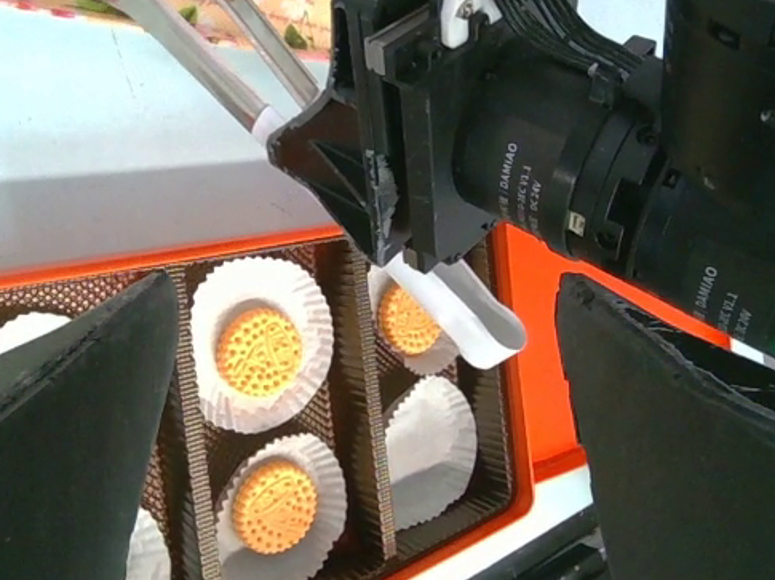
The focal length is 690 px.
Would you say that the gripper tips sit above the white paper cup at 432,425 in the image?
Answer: yes
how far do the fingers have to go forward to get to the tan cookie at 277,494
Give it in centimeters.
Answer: 3.6 centimeters
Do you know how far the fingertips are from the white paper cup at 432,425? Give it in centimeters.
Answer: 33.1 centimeters
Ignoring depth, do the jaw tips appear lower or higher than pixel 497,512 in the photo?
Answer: higher
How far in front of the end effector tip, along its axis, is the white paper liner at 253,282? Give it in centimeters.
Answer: 12.5 centimeters
